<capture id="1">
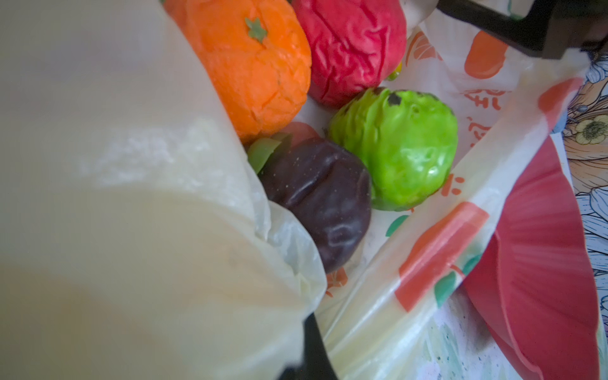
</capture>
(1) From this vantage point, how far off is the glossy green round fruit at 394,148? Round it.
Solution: about 0.10 metres
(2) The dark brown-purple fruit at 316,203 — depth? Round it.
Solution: about 0.08 metres
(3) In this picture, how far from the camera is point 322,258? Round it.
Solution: about 0.08 metres
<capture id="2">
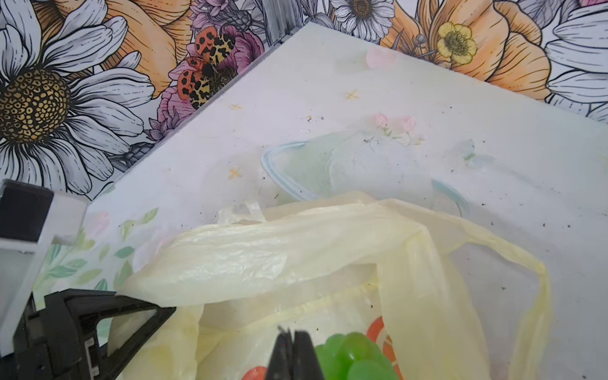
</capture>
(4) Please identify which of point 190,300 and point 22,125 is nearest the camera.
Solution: point 190,300
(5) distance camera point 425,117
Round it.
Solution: about 0.45 metres
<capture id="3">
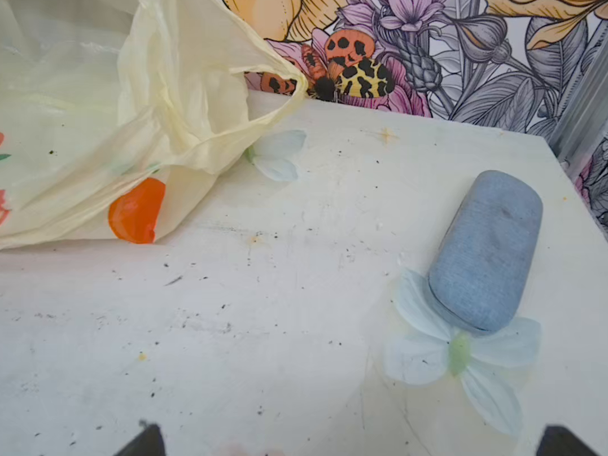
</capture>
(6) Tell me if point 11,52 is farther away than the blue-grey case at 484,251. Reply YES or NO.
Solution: YES
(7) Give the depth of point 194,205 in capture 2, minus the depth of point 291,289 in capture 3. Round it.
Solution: 0.18 metres
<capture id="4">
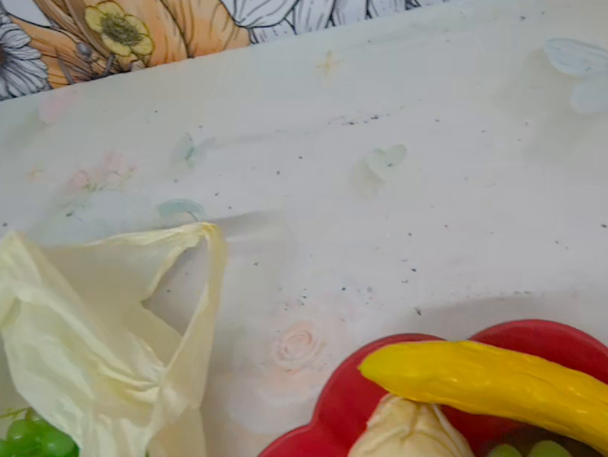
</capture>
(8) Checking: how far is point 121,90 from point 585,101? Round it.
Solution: about 0.47 metres
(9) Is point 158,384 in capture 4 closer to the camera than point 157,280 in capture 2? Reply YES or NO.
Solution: NO
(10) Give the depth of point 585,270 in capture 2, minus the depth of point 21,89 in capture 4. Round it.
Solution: -0.36 metres
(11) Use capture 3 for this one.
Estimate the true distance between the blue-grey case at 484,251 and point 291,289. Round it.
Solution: about 0.13 metres
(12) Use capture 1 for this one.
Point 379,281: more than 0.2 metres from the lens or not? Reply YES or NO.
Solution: NO
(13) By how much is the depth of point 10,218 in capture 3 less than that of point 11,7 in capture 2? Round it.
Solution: 0.13 metres
